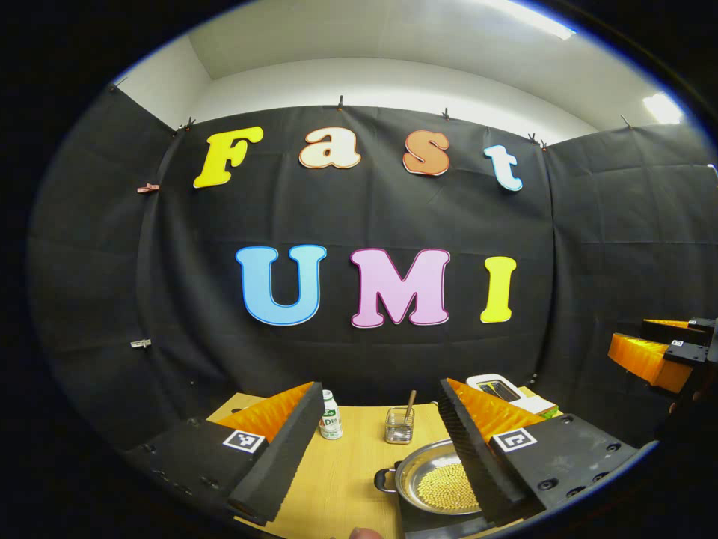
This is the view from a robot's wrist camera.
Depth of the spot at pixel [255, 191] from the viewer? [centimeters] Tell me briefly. Depth: 79.6 cm.
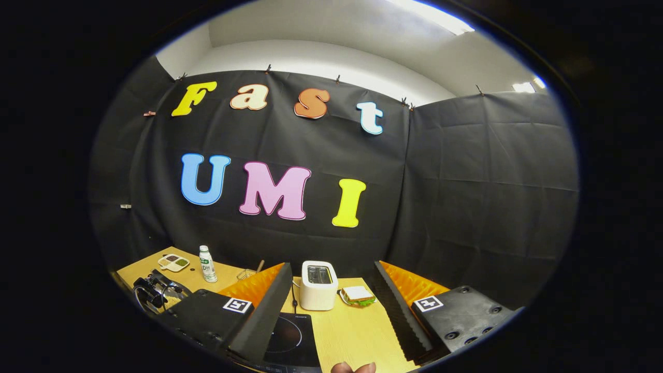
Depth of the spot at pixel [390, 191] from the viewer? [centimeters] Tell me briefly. Depth: 110.3 cm.
